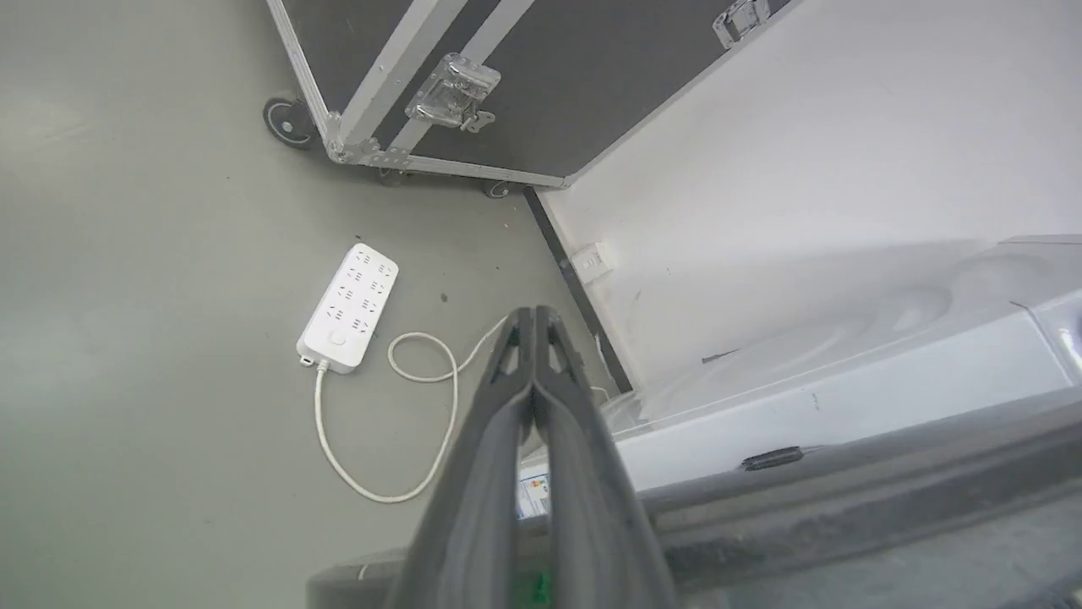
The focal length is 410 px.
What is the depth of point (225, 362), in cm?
55.6
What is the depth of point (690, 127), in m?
1.038
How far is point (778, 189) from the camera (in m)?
0.929
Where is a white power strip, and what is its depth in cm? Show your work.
Location: (336, 337)
Opposite edges: (322, 297), (374, 326)
Span in the image = √((374 - 322)² + (326 - 297)²) = 60 px
Real span ≈ 9.6 cm
Distance = focal length × real span / span in the image = 410 × 9.6 / 60 = 65.6 cm
